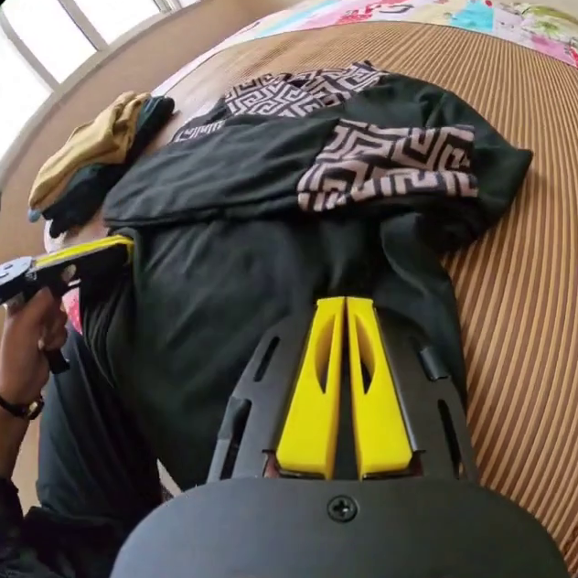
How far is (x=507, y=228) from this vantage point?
131 mm

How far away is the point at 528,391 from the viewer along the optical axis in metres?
0.09

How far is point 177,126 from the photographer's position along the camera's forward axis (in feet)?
1.46

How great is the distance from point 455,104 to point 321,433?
29.7 cm

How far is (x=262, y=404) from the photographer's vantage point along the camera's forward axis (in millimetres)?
73

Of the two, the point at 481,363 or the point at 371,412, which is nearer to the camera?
the point at 371,412

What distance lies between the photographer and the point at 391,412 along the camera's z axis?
64 millimetres

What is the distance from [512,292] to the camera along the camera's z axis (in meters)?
0.12

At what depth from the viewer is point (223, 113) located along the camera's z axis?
336 mm

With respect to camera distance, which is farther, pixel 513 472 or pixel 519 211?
pixel 519 211

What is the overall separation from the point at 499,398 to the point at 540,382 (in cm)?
2.9

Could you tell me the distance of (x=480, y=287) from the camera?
0.13 m

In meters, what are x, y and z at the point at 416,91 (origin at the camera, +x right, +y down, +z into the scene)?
(0.124, -0.218, 0.206)

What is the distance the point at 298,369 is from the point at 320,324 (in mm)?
24

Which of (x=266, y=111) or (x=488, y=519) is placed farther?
(x=266, y=111)

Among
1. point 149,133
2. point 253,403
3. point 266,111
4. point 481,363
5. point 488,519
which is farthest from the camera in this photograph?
point 149,133

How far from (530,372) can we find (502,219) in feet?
0.35

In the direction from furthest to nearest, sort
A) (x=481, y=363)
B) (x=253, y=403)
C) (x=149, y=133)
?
(x=149, y=133)
(x=481, y=363)
(x=253, y=403)

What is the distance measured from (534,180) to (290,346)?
0.755ft

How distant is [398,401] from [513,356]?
0.10 metres

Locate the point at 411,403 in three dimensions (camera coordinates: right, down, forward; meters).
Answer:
(0.035, 0.034, 0.064)

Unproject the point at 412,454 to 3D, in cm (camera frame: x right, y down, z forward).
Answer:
(3.1, 4.3, 5.2)

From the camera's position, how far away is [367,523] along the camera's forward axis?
0.115 feet
